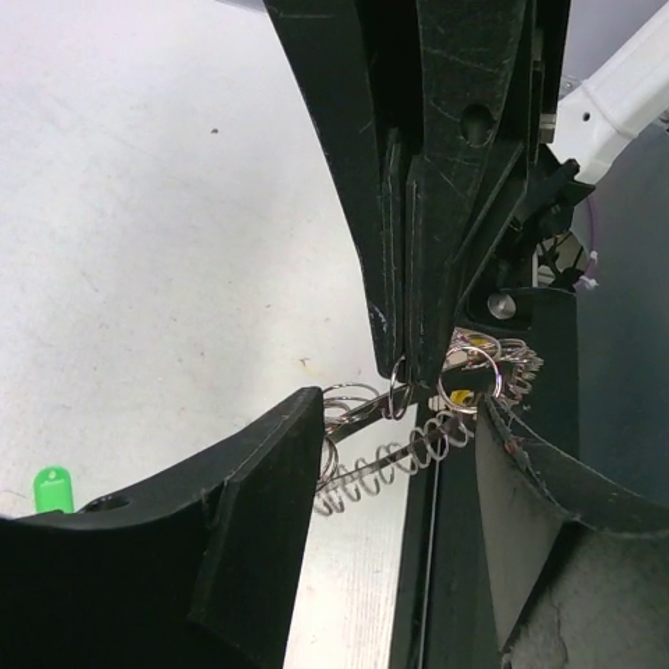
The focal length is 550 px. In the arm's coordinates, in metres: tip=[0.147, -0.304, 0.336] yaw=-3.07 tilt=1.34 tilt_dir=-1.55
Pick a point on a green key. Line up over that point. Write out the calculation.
Green key: pixel (53, 480)
Where the gripper would land: (312, 532)
Gap right in the picture ≈ -0.192 m
Gap up in the picture ≈ 0.026 m
Picture right, in the arm's axes = (cos(yaw), sin(yaw)) = (cos(-3.07), sin(-3.07)) = (-0.997, -0.072)
Picture up, in the arm's axes = (-sin(yaw), cos(yaw)) = (0.072, -0.997)
Move = gap right × picture right + gap up × picture up = -0.192 × (-0.997, -0.072) + 0.026 × (0.072, -0.997) = (0.193, -0.012) m
New position = tip + move = (0.147, -0.304) + (0.193, -0.012) = (0.340, -0.316) m
Distance to move = √(0.193² + (-0.012)²) = 0.193 m
Lined up before the move (within 0.02 m)? 0.193 ≥ 0.02, so no
